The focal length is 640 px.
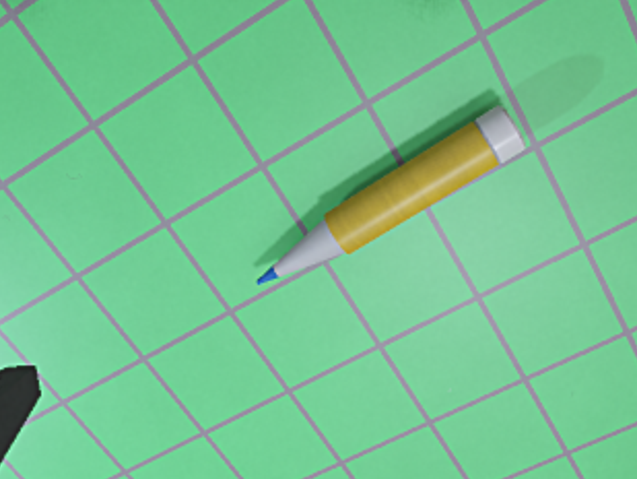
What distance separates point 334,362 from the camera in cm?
25.5

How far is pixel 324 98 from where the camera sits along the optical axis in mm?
216

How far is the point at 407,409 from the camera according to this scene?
263mm

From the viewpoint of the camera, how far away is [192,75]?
0.215m

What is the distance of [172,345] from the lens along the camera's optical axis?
0.254 metres

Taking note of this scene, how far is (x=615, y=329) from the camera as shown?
0.246m

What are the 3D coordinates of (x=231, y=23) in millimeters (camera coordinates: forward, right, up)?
(208, -28, 69)

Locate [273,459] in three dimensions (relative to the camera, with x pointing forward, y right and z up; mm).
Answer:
(274, -19, -94)

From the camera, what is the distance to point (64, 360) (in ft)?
0.847

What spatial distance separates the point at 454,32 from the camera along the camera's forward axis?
0.207m

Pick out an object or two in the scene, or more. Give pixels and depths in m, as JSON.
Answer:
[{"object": "marker", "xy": [407, 190], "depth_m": 0.211}]
